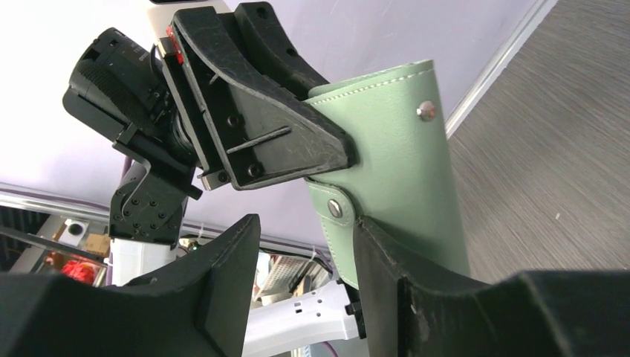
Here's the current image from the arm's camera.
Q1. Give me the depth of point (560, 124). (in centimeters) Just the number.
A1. 37.1

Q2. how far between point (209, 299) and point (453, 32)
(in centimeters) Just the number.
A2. 58.3

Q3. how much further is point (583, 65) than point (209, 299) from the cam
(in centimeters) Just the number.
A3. 28.9

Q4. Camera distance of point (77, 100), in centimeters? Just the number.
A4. 23.4

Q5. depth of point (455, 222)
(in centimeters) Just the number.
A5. 12.2

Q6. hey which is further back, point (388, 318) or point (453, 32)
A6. point (453, 32)

